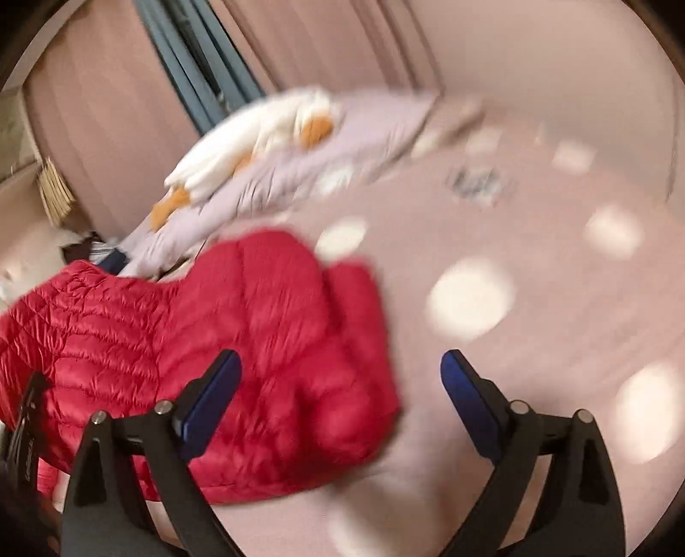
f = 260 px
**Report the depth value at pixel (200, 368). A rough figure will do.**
14 centimetres

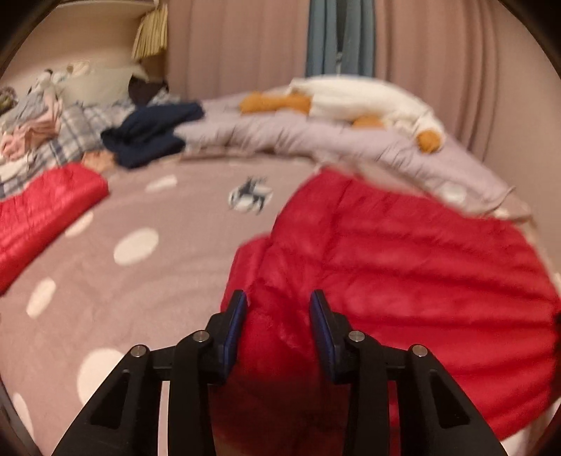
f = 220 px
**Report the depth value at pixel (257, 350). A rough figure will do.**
10 centimetres

